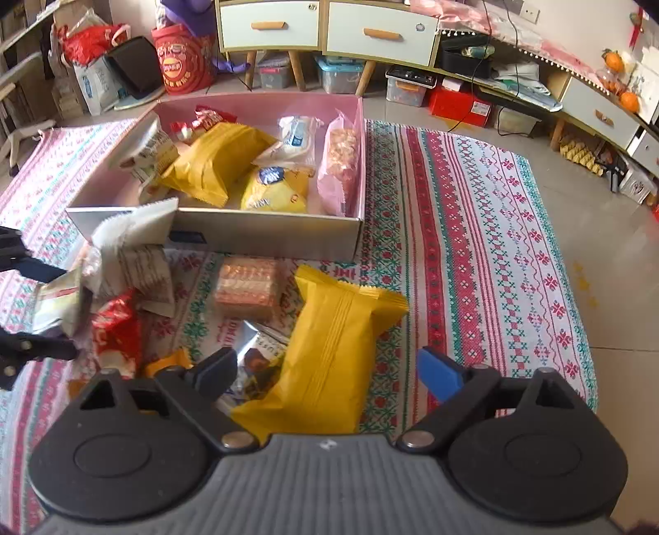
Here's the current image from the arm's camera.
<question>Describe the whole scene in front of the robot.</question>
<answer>An open pink box with several snack packets sits on a colourful patterned cloth, with more packets lying in front of it. Black robot parts show at the left and along the bottom. Behind the cloth are white drawers with wooden handles, storage containers and bags on a tiled floor.</answer>
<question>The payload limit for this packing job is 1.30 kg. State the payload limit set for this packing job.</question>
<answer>The payload limit is 1.30 kg.</answer>
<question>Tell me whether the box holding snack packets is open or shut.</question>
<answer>The box is open, with its contents visible from above.</answer>
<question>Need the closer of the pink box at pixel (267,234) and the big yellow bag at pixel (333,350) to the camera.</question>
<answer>big yellow bag</answer>
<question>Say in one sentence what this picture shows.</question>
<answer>The picture shows robot grippers near assorted packaged snacks in and around an open box on a patterned cloth.</answer>
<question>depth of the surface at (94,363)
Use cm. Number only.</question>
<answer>16.7</answer>
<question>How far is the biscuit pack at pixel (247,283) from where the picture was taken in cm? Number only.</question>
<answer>18.8</answer>
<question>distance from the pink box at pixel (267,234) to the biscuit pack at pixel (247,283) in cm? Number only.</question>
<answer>3.7</answer>
